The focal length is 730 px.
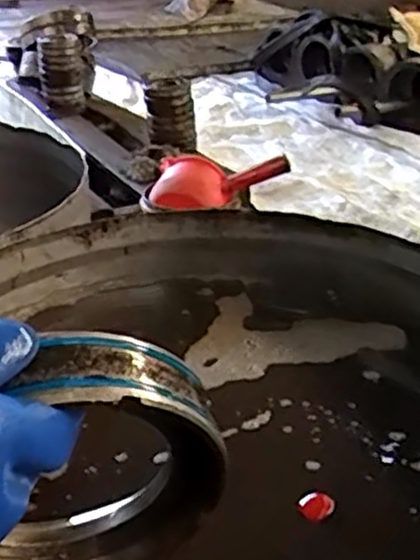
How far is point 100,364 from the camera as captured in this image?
0.34 metres

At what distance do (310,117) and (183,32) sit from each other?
941 mm

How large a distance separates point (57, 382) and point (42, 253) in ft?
1.46

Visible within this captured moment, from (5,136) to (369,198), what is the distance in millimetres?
876

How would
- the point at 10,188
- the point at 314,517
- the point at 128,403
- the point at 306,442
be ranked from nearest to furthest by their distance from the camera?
the point at 128,403, the point at 314,517, the point at 306,442, the point at 10,188

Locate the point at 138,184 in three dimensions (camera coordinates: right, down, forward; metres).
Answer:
(-0.143, -0.193, 1.457)

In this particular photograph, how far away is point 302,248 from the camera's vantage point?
2.622 ft

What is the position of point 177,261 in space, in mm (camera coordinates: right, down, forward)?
(-36, -21, 821)

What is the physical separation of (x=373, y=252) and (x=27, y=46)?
1.40 metres

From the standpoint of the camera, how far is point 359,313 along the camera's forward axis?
0.79m

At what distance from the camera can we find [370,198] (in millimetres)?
1661

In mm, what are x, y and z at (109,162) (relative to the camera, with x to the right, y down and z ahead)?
(-212, -249, 1533)

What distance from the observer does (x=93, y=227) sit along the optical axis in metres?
0.78

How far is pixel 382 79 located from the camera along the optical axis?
187.7 cm

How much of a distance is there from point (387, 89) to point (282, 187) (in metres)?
0.47

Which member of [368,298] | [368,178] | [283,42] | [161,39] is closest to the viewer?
[368,298]

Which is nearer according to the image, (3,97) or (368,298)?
(368,298)

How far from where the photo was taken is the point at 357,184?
1.71m

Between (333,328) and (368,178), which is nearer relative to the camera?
(333,328)

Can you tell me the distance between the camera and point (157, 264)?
815mm

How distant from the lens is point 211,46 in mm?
2599

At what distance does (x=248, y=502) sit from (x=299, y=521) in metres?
0.04

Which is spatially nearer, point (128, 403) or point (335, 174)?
point (128, 403)
